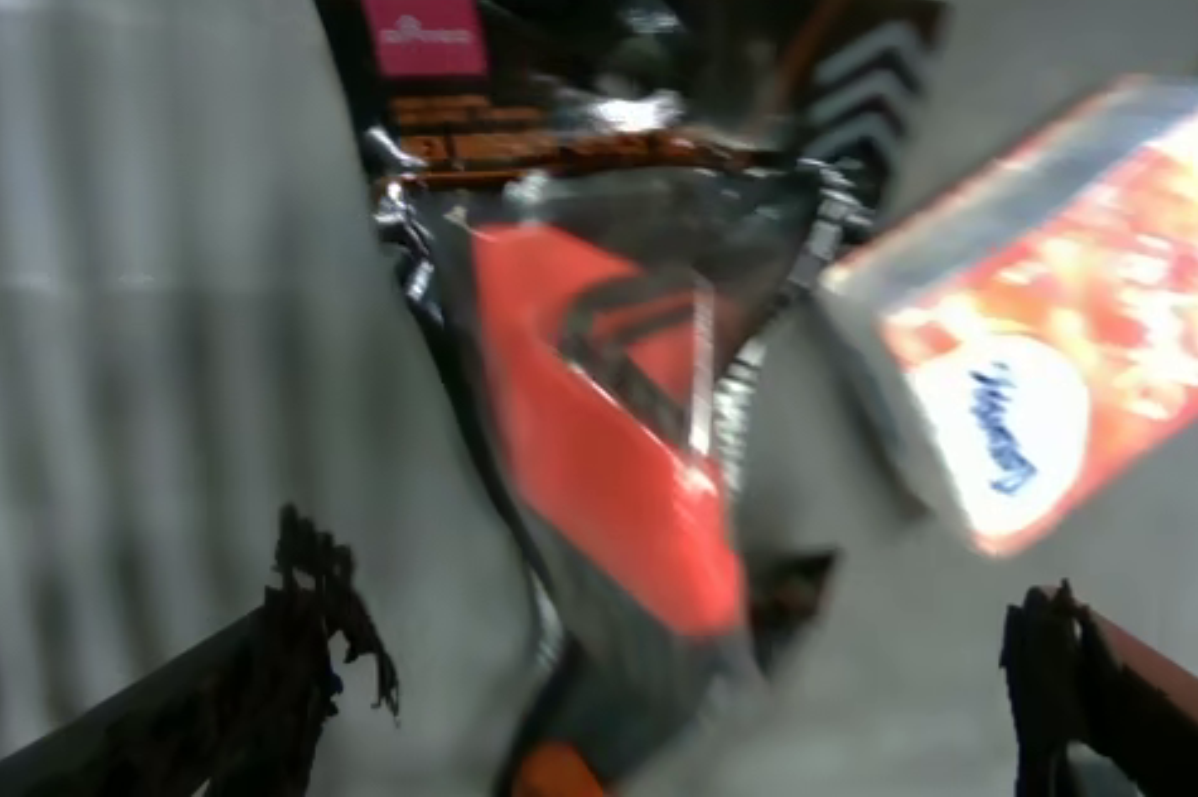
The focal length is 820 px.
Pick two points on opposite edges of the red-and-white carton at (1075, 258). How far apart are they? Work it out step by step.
Real size ≈ 5.7 cm
Edge pixels: (1007, 154), (1183, 424)
Apparent size = √((1183 − 1007)² + (424 − 154)²) = 322 px
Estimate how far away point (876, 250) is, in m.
0.144
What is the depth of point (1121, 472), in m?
0.183
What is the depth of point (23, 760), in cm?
5.9
